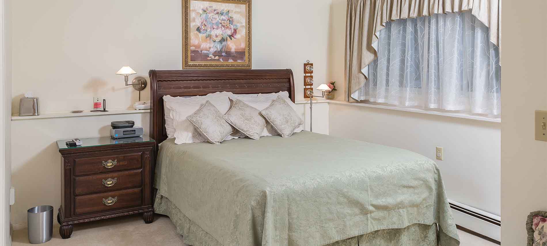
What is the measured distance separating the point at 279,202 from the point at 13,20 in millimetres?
2810

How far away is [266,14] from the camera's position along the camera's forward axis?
4680mm

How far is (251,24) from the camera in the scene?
15.0 ft

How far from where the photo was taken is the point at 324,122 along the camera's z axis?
5121 millimetres

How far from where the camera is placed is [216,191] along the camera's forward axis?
104 inches

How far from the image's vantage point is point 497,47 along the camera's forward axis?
10.5 feet

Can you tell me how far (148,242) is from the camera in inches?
126

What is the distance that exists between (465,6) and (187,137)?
99.3 inches

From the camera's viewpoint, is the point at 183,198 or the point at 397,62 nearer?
the point at 183,198

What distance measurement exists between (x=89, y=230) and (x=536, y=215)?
10.6 ft

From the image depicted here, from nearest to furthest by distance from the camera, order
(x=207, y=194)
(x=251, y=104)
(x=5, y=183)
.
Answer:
(x=5, y=183), (x=207, y=194), (x=251, y=104)

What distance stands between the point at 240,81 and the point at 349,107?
132 cm

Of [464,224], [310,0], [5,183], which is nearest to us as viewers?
[5,183]

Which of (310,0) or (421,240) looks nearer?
(421,240)

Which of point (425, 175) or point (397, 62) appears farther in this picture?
point (397, 62)

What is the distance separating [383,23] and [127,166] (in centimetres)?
281

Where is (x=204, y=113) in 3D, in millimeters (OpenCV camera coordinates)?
(-613, -87, 3697)

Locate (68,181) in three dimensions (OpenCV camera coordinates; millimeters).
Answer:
(-1613, 462, 3287)

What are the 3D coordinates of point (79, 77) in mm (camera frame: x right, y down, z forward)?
(-1761, -416, 3797)

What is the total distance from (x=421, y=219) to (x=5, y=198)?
2.54 meters

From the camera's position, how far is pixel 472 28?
3.40 meters

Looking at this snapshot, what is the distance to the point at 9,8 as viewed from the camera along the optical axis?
3.16 m

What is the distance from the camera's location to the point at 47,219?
325cm
